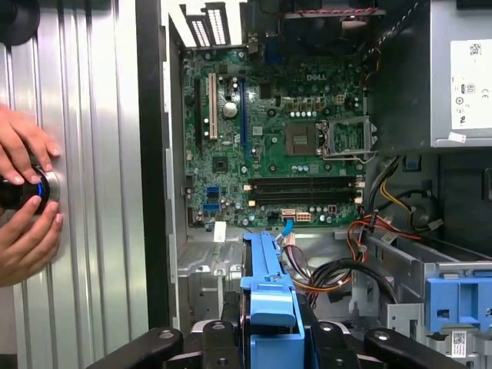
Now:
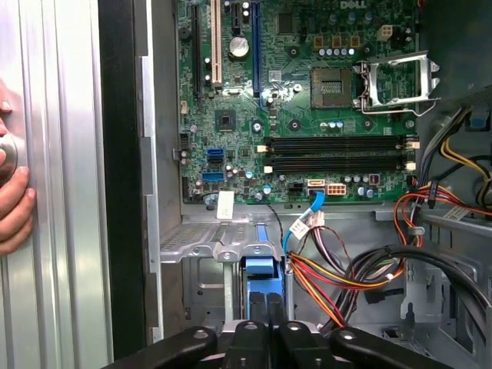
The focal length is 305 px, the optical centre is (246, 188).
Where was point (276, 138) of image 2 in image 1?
[258, 178]
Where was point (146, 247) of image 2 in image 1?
[168, 267]
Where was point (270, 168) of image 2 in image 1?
[253, 202]
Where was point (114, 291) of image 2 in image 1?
[149, 295]
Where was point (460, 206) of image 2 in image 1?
[392, 231]
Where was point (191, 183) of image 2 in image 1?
[194, 212]
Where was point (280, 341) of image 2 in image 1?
on the gripper
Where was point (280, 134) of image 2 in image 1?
[261, 174]
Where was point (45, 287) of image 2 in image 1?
[81, 290]
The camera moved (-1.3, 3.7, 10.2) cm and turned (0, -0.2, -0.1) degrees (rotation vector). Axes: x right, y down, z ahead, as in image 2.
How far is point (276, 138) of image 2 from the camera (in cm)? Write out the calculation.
Same point in image 1: (258, 178)
Lens distortion: small
With the camera's turn undone = (258, 178) rotated by (0, 0.2, 0.1) degrees = (259, 178)
Shift in y = 178 - 138 = 40 px
Pixels from centre = 178 - 188 = -10 px
Depth = (focal length * move down - pixels from centre * move ahead) / shift = (305 * 3.7 - (-10) * 10.2) / 40 = (1128.5 - (-102)) / 40 = 1230.5 / 40 = 30.8 cm
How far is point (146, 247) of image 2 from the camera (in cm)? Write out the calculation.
Same point in image 1: (168, 267)
Lens distortion: small
With the camera's turn undone = (168, 267) rotated by (0, 0.2, 0.1) degrees = (169, 267)
Shift in x = 169 - 146 = 23 px
Pixels from centre = 169 - 246 = -77 px
Depth = (focal length * move right - pixels from centre * move ahead) / shift = (305 * (-1.3) - (-77) * 10.2) / 23 = (-396.5 - (-785.4)) / 23 = 388.9 / 23 = 16.9 cm
